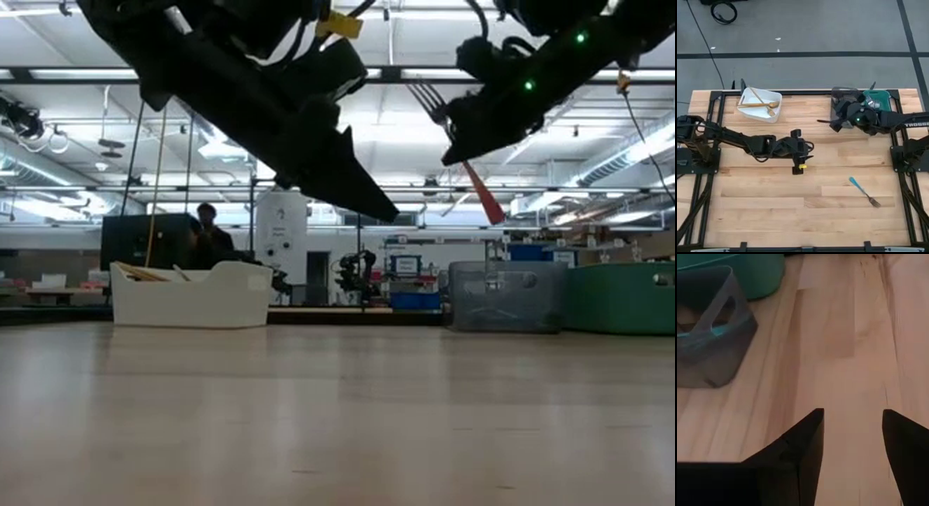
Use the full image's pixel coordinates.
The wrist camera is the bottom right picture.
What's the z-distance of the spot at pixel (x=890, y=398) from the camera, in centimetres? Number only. 21.4
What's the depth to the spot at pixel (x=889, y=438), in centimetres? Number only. 9.1
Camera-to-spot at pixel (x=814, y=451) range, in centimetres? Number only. 7.8
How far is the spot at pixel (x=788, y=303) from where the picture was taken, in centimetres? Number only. 35.6
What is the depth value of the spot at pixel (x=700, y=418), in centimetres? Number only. 28.2
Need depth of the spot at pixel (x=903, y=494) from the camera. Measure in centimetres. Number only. 7.9
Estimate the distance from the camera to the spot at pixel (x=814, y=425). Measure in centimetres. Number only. 8.4
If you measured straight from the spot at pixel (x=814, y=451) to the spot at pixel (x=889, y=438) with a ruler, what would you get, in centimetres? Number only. 3.5
